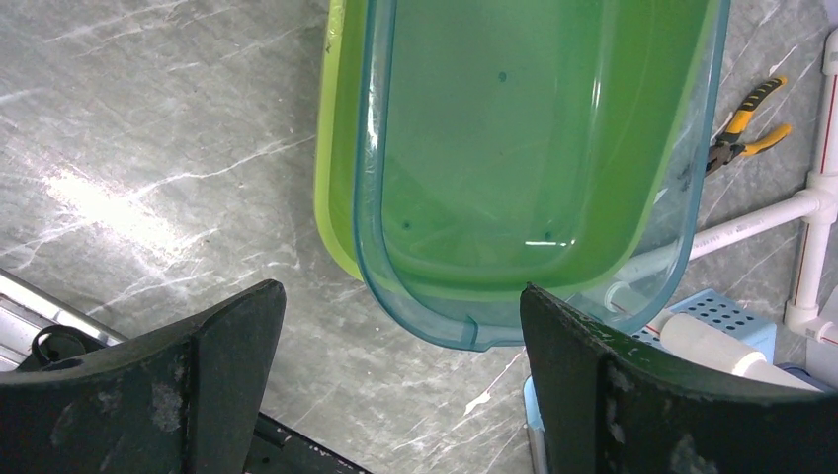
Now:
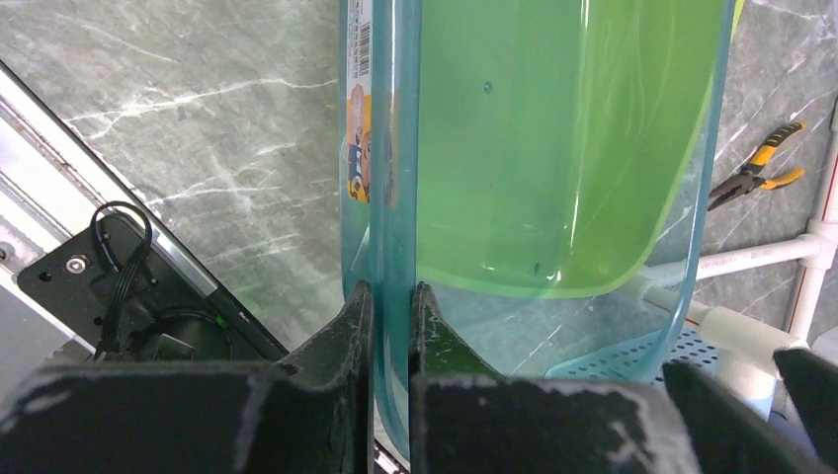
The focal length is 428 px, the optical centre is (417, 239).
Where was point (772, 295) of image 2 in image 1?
[774, 257]
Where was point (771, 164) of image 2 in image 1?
[752, 126]
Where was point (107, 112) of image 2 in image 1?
[26, 242]
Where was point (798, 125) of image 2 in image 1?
[778, 81]
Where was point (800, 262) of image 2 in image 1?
[802, 219]
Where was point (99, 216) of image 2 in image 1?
[42, 338]
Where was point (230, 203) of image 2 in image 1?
[168, 296]
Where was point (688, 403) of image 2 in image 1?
moved
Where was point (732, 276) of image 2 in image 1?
[723, 249]
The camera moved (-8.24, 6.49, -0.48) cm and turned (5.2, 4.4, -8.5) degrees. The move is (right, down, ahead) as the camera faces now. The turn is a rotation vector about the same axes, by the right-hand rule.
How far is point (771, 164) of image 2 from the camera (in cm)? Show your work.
Same point in image 1: (752, 126)
Lens distortion: small
Without the rotation = (752, 126) rotated by (-5.2, -4.4, 8.5) degrees = (707, 216)
Disparity in x = 707 − 771 = -64 px
Pixels from centre = 707 − 417 = 290 px
Depth = (focal length × move right − pixels from centre × move ahead) ÷ disparity = (428 × (-8.24) − 290 × (-0.48)) ÷ (-64) = (-3526.72 − (-139.2)) ÷ (-64) = -3387.52 ÷ (-64) = 52.9 cm
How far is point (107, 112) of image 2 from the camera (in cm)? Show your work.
Same point in image 1: (26, 242)
Lens distortion: small
Without the rotation = (26, 242) rotated by (-5.2, -4.4, 8.5) degrees = (-37, 218)
Disparity in x = -37 − 107 = -144 px
Pixels from centre = -37 − 417 = -454 px
Depth = (focal length × move right − pixels from centre × move ahead) ÷ disparity = (428 × (-8.24) − (-454) × (-0.48)) ÷ (-144) = (-3526.72 − 217.92) ÷ (-144) = -3744.64 ÷ (-144) = 26.0 cm
